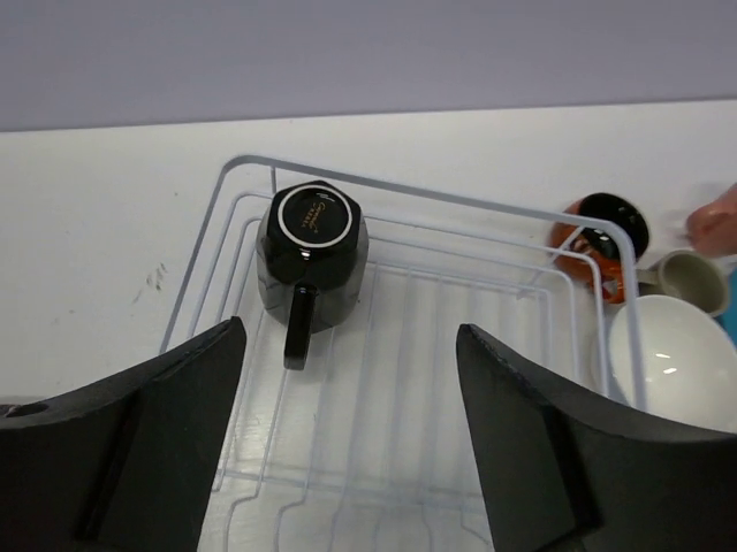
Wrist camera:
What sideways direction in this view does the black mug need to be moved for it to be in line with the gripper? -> Right
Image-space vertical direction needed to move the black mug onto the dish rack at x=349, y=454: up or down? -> Down
